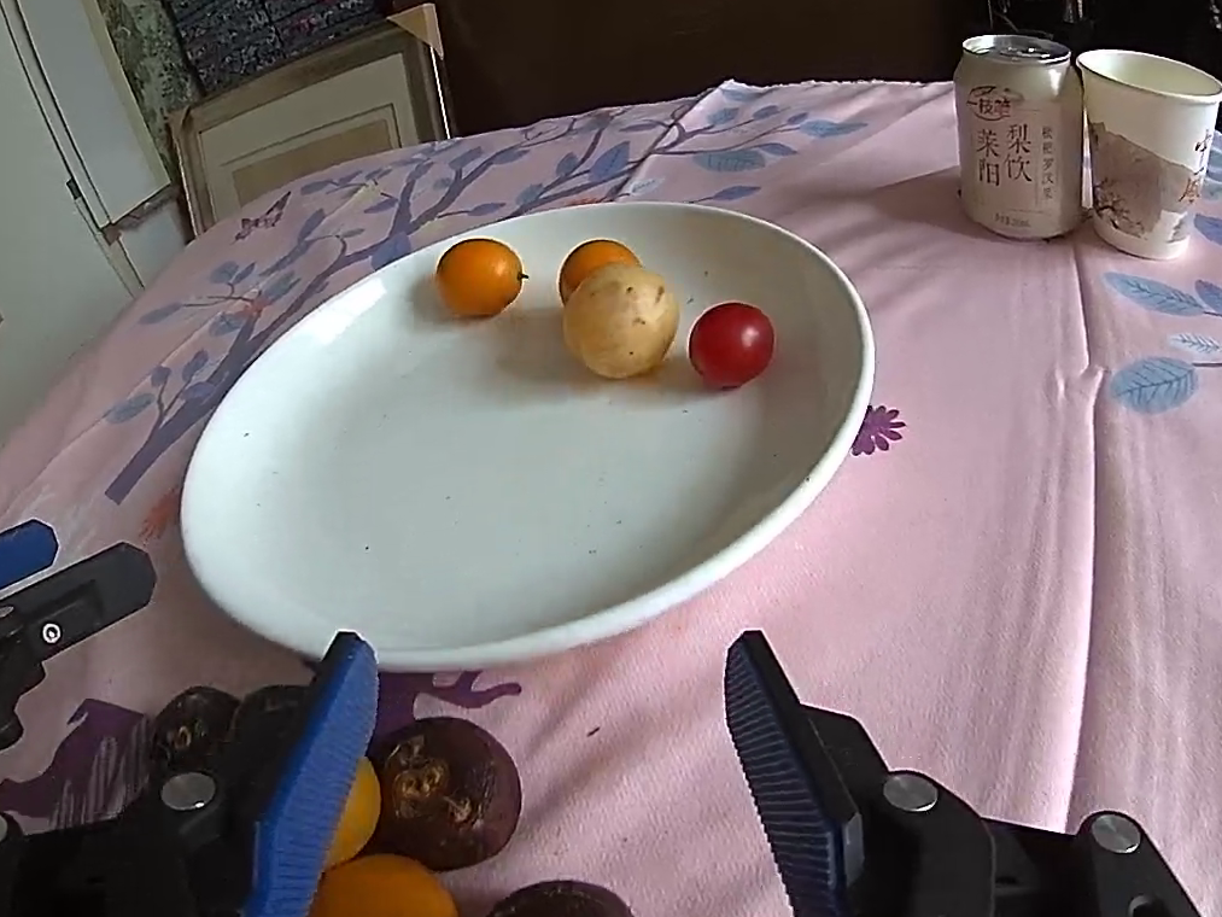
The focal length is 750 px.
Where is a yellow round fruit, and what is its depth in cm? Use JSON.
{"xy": [619, 320], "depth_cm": 25.8}
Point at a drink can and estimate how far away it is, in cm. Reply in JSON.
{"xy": [1021, 107], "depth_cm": 25.0}
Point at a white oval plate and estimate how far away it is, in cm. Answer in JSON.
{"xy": [417, 478], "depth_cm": 27.5}
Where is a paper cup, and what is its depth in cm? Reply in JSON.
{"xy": [1149, 107], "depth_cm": 20.5}
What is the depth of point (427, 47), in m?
1.074
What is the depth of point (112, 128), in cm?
123.4
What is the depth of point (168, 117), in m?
1.334
